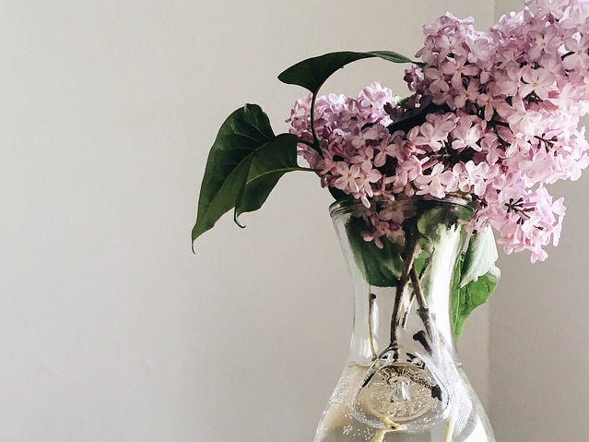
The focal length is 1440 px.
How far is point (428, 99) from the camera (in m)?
0.724
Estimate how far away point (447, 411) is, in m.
0.744
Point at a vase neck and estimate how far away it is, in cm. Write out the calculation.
Pixel: (401, 298)
Opposite edges: (359, 219), (414, 355)
Size in the image = √((414 - 359)² + (355 - 219)²) = 147 px
Physical size ≈ 7.6 cm
Distance from the camera = focal length · physical size / size in the image = 1440 · 7.6 / 147 = 74.4 cm
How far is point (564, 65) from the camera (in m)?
0.682
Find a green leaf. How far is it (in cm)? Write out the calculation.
Pixel: (330, 66)
Opposite edges: (277, 78), (415, 60)
Size in the image = √((415 - 277)² + (78 - 60)²) = 139 px
Physical size ≈ 7.0 cm
Distance from the camera = focal length · physical size / size in the image = 1440 · 7.0 / 139 = 72.5 cm
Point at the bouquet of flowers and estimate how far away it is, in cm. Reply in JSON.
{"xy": [465, 130], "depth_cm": 69.9}
